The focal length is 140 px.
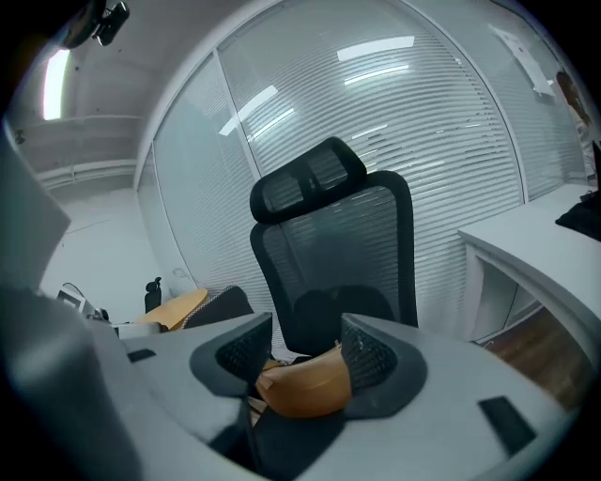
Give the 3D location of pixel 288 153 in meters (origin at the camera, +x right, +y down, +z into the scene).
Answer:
(-0.052, -0.343, 0.505)

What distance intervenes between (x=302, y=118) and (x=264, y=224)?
1.436 feet

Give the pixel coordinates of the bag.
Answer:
[305,387]

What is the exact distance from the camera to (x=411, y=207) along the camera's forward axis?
0.967 feet

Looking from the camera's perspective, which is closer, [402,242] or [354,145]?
[402,242]

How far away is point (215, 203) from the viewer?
722 millimetres

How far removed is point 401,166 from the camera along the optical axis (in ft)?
1.25

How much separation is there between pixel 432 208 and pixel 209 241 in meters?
1.15

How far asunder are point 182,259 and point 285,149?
1308 millimetres

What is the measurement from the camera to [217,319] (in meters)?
0.47

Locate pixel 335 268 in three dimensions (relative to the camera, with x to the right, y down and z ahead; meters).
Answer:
(0.099, 0.081, 0.406)

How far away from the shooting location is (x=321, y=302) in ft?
1.37

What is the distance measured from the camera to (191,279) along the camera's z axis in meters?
1.12

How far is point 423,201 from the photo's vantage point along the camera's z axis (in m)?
0.38

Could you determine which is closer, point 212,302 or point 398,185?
point 398,185

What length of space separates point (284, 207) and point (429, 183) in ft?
1.64

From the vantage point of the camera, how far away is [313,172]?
397 millimetres

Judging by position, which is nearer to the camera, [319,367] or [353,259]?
[319,367]
